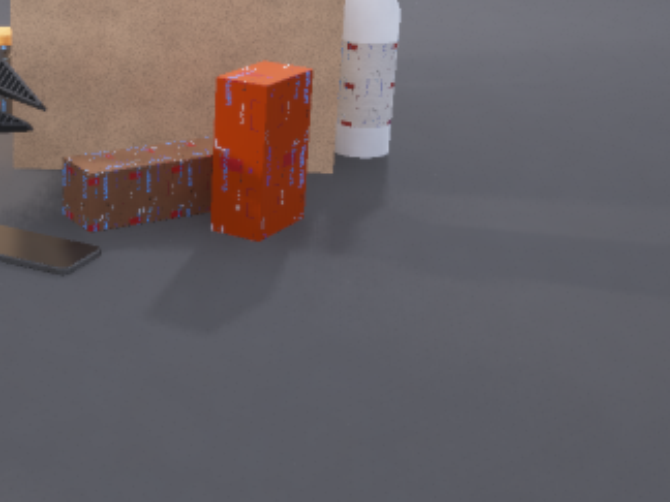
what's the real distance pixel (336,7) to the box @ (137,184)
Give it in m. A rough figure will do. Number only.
0.3
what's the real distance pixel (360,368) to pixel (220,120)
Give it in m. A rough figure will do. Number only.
0.4
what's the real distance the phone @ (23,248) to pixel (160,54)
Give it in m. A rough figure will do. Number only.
0.4
